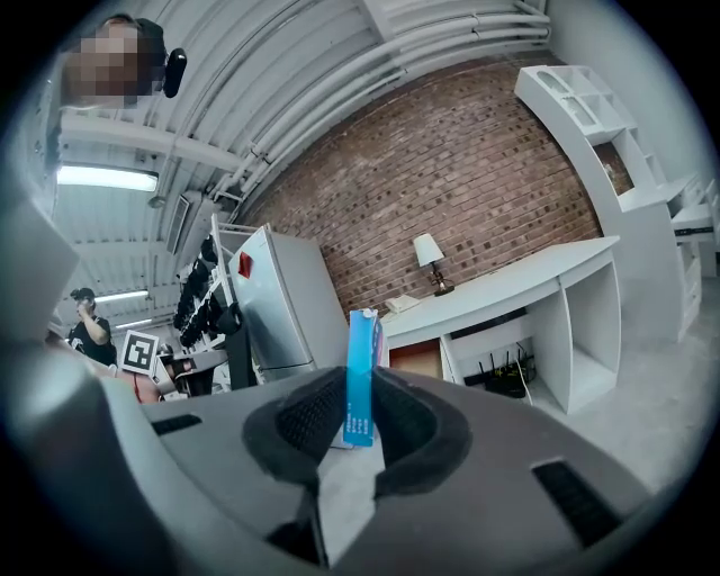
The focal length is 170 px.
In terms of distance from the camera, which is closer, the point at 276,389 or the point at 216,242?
the point at 276,389

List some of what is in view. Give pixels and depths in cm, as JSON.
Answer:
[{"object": "blue box", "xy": [361, 376], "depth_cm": 10.6}, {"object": "brown drawer", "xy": [415, 361], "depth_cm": 73.6}]

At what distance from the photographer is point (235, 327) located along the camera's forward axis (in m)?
0.845

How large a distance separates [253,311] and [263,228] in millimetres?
519

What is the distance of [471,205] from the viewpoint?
3.033 ft

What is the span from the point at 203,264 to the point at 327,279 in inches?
49.35

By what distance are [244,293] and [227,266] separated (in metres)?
0.434

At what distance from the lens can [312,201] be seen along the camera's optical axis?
1431mm

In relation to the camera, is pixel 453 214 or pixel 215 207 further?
pixel 215 207

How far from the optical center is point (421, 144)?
0.990 m

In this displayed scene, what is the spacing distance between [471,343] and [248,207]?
2.738 m

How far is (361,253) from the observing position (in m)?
1.290

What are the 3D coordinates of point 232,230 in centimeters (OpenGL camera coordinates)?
(-127.7, 56.8, -142.7)

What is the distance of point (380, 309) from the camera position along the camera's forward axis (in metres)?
1.274

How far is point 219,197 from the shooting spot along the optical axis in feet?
4.898

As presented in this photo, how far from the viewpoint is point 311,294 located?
1.079 m

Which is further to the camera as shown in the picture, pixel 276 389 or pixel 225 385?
pixel 225 385

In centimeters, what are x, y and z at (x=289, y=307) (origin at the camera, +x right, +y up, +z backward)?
(-37.6, -11.5, -87.3)
